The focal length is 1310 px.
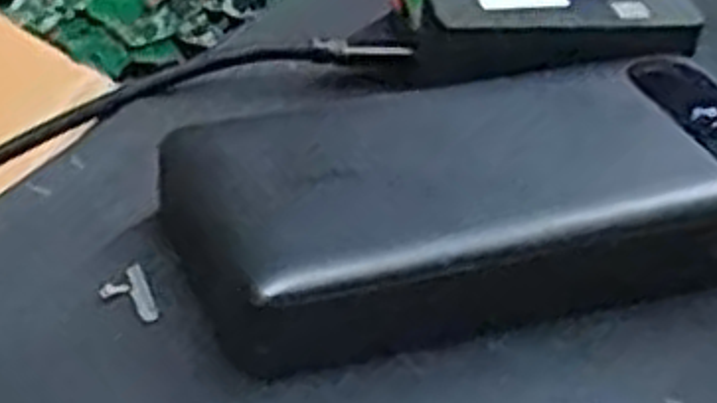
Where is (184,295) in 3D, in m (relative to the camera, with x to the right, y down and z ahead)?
(-0.041, 0.022, 0.305)

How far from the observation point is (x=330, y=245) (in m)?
0.288

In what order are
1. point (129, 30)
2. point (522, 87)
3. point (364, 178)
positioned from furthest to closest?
point (129, 30) → point (522, 87) → point (364, 178)

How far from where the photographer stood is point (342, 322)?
0.287 m

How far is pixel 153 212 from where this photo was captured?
1.071ft

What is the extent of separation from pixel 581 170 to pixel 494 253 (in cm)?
4.0

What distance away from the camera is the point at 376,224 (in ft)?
0.973

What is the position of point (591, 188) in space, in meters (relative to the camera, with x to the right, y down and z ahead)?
(0.055, -0.003, 0.317)

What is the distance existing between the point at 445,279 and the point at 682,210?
0.063 meters

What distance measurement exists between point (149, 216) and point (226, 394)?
63 millimetres

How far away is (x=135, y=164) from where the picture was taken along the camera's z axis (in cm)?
33.5

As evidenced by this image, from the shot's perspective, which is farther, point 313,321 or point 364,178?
point 364,178

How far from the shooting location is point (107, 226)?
327 mm

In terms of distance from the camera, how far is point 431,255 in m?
0.290

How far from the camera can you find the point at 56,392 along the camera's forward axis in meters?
0.286

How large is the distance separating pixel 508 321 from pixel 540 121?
6.2 cm

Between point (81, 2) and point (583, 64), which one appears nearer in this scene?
point (583, 64)

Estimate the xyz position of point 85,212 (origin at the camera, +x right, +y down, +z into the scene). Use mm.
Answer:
(-70, 3, 333)

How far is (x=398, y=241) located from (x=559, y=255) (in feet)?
0.135

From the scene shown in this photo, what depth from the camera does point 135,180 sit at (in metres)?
0.333

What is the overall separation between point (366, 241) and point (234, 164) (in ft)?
0.150

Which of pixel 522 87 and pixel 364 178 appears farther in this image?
pixel 522 87

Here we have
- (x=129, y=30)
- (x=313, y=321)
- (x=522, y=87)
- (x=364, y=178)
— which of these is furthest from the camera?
(x=129, y=30)
